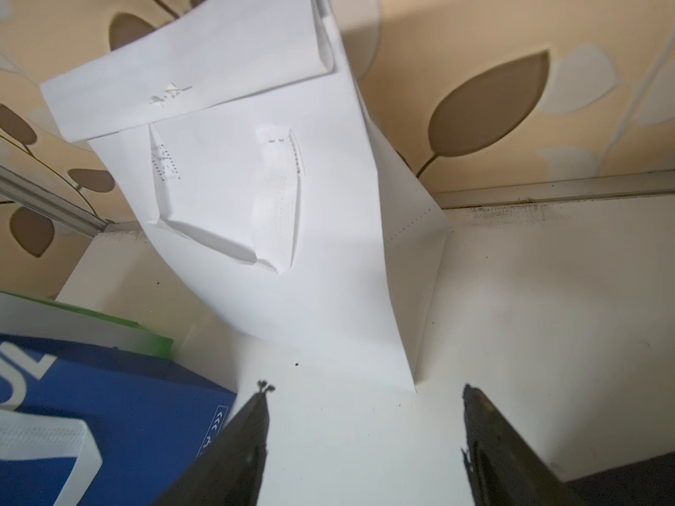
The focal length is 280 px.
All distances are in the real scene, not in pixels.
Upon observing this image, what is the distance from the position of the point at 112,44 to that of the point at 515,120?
36.3 centimetres

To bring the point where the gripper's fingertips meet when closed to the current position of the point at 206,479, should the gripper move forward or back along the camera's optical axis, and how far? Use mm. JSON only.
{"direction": "back", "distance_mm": 27}

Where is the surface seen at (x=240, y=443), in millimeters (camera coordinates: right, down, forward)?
(-27, 50, 83)

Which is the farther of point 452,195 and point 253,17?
point 452,195

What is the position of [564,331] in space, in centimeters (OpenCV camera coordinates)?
(18.4, 5.9, 21.5)

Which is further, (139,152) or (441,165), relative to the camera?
(441,165)

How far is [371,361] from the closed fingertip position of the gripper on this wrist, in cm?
14.7

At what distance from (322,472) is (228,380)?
0.143 meters

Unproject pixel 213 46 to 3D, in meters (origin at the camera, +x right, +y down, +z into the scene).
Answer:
(-0.054, -0.085, 0.127)

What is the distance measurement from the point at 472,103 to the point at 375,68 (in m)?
0.092

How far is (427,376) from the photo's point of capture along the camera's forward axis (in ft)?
0.804

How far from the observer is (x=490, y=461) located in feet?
0.263

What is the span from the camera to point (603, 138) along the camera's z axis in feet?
0.805

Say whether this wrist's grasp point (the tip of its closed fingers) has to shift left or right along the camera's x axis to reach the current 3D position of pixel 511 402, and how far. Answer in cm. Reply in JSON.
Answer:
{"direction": "right", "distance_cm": 12.7}

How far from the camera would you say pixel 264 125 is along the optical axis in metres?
0.141

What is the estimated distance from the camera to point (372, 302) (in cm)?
17.8

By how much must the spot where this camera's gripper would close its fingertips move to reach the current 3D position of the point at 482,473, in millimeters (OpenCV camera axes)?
(36, 14, -11)

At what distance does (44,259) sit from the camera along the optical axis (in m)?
0.592

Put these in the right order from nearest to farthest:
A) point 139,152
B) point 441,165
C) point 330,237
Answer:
point 330,237, point 139,152, point 441,165

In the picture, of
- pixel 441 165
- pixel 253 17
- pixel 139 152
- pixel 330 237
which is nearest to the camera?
pixel 253 17

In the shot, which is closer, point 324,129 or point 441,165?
point 324,129

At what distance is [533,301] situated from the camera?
0.234 meters

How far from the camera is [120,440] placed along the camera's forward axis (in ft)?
0.775

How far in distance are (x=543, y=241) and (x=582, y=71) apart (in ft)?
0.436

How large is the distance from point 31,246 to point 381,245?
2.384ft

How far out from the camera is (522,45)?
20.2cm

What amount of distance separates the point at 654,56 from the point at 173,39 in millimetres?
322
